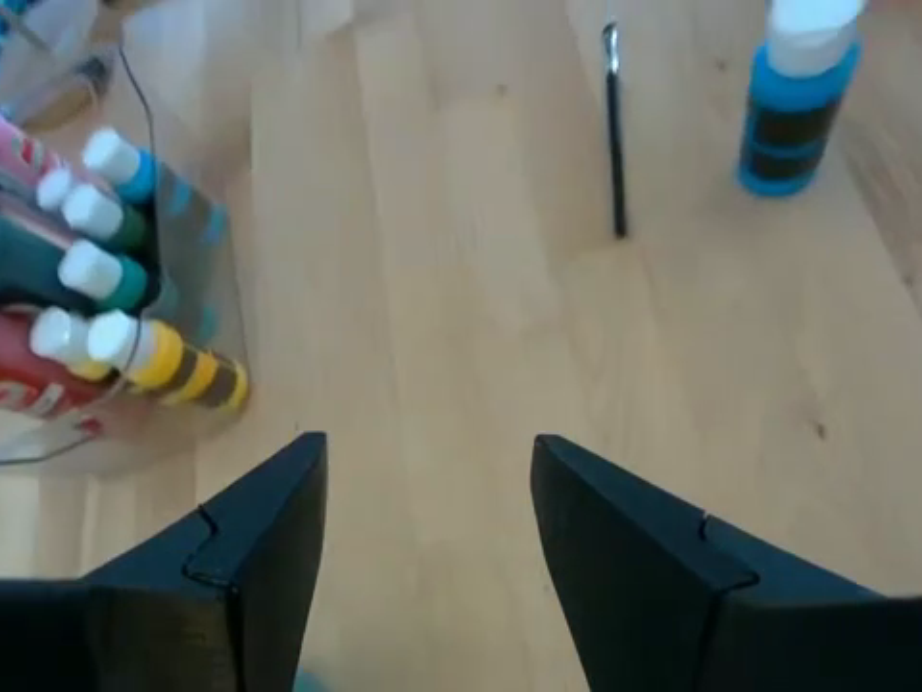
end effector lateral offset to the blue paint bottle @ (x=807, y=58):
right 14.8 cm
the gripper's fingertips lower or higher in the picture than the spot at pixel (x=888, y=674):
higher
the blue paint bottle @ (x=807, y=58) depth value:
22.4 cm
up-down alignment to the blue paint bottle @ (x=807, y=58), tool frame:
up 7.9 cm
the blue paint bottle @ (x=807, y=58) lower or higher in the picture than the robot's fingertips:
higher
